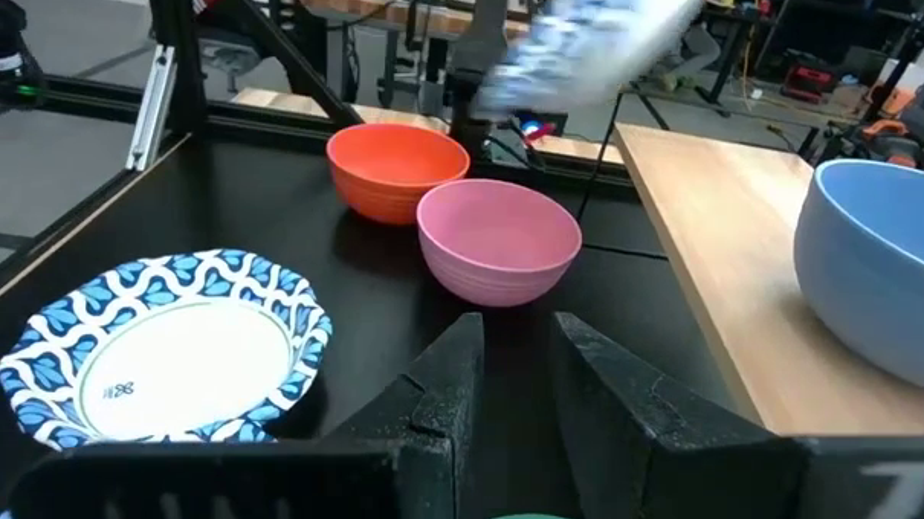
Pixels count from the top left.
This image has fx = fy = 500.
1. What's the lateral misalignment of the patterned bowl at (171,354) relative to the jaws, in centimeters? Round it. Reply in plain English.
The lateral shift required before the jaws line up with the patterned bowl at (171,354) is 23 centimeters left.
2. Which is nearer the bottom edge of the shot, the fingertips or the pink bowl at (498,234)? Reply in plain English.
The fingertips are closer to the bottom edge than the pink bowl at (498,234).
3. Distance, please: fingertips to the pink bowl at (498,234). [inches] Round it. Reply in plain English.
The straight-line distance between the gripper tips and the pink bowl at (498,234) is 16 inches.
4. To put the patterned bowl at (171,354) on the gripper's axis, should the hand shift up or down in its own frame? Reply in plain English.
In the gripper's frame, the vertical direction toward the patterned bowl at (171,354) is down.
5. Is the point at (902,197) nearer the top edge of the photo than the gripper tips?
Yes.
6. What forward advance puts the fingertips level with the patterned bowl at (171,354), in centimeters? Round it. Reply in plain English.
Projected onto the approach axis, the distance from the fingertips to the patterned bowl at (171,354) comes to 21 centimeters.
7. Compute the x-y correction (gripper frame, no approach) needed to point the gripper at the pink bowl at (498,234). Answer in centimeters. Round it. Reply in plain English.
To line the gripper up with the pink bowl at (498,234) in its own frame, it should move 1 centimeter right and 10 centimeters down.
